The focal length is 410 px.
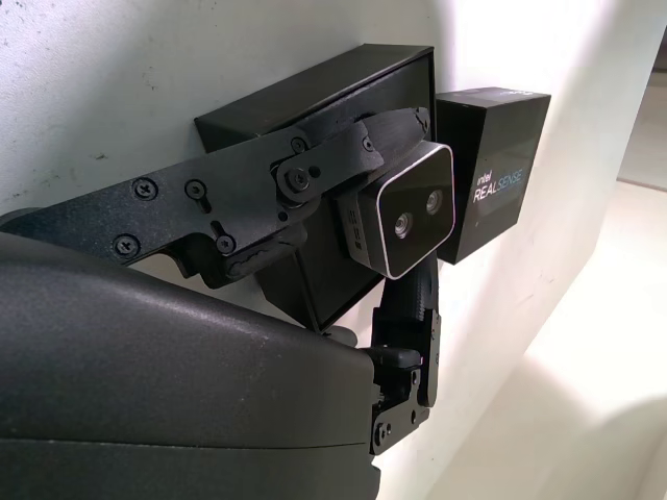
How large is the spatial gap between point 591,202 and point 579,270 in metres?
0.222

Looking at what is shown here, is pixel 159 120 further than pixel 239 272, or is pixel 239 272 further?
pixel 159 120

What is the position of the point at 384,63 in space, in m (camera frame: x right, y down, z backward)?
(0.016, -0.072, -0.156)

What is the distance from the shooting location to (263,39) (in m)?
0.150

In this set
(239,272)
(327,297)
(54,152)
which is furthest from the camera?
(327,297)

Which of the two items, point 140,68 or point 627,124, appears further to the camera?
point 627,124

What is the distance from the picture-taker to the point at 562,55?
14.01 inches

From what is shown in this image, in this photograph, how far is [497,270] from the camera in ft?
1.471

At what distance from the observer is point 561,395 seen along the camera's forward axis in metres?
0.844

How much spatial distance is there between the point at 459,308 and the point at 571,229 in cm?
35.4

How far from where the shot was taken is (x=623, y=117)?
2.023ft

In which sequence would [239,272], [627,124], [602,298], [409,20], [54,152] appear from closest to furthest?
[239,272]
[54,152]
[409,20]
[627,124]
[602,298]

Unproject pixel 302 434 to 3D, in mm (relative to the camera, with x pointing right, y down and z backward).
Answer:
(-8, 36, -79)

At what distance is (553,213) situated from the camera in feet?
1.745

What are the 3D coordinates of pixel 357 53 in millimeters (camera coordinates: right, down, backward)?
(7, -84, -174)

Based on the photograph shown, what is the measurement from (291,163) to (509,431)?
874mm

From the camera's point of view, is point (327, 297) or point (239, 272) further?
point (327, 297)

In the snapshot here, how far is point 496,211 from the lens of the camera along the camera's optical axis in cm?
26.7

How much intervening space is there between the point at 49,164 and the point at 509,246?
0.428m

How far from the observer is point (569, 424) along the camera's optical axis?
2.670 feet

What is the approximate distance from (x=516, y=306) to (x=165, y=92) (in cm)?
55.1

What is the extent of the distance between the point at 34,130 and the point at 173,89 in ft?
0.138

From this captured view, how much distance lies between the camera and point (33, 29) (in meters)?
0.104
